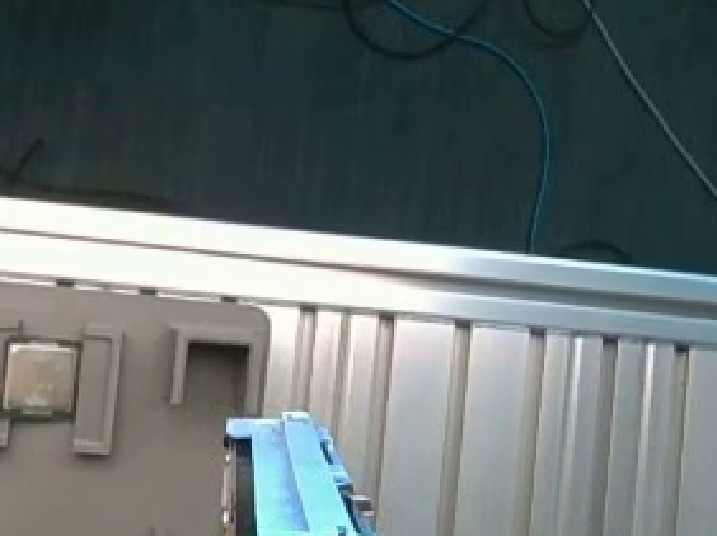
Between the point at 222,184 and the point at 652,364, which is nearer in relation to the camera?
the point at 652,364

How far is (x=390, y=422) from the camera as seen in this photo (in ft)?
1.66

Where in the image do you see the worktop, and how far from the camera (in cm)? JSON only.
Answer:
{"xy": [586, 468], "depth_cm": 52.8}

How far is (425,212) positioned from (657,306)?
85.2 centimetres

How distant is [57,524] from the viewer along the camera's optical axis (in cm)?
45.7

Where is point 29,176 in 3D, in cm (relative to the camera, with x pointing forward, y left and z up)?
(126.5, 42.6, 11.8)

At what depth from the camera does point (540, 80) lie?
1.43 m

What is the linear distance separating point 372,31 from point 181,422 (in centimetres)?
99.6

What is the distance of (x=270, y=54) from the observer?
1348 millimetres

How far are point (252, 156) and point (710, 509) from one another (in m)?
0.90

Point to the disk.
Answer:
(291,506)

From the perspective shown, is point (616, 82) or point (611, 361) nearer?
point (611, 361)

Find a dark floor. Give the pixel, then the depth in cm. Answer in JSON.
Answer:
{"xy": [72, 138], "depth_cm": 128.0}

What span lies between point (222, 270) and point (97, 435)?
0.327 ft

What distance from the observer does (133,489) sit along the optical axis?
46.6cm

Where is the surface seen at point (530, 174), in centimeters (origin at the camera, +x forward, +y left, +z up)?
(142.0, -23.4, 13.0)

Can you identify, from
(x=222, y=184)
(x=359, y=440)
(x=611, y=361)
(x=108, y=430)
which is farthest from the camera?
(x=222, y=184)

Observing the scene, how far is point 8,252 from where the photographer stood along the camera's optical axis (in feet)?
1.53

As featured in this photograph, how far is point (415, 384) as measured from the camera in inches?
20.12

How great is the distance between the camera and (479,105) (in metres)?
1.41
